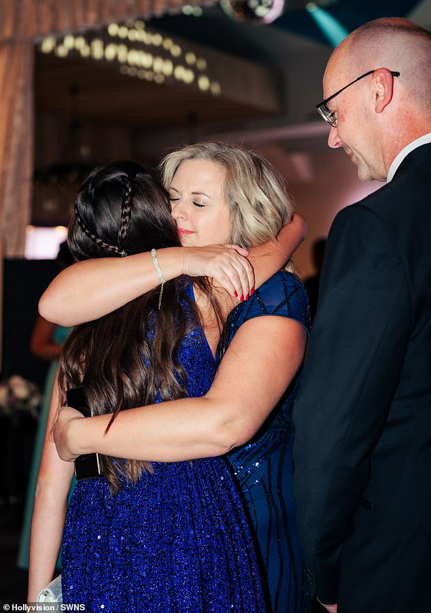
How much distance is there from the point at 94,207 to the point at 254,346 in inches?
19.7

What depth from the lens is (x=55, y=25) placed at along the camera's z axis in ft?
18.1

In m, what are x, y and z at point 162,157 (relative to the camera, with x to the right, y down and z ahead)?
(-0.15, -0.41, 1.93)

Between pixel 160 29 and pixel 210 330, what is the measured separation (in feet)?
26.0

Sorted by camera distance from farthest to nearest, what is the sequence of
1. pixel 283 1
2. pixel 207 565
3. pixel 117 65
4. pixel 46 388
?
pixel 117 65 → pixel 283 1 → pixel 46 388 → pixel 207 565

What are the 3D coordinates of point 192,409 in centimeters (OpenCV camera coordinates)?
(-4, 20, 133)

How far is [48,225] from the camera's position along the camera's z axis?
10766mm

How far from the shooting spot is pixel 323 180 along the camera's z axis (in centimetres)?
1219

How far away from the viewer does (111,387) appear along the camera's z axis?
1466mm

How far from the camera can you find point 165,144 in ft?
38.1

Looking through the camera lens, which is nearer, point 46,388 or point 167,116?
point 46,388

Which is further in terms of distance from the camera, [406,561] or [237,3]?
[237,3]

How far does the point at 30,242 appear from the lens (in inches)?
431

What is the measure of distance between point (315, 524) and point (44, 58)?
7324 mm

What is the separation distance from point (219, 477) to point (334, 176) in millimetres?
11101

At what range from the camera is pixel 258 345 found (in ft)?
4.59

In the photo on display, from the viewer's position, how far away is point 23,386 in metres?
4.85

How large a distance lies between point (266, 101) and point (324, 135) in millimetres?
1198

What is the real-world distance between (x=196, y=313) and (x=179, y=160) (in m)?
0.51

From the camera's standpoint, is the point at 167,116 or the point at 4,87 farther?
the point at 167,116

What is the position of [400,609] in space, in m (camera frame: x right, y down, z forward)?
(0.33, 0.55, 1.26)

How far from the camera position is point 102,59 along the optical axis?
7.79 metres

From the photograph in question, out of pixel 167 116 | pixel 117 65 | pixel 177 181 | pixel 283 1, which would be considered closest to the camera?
pixel 177 181
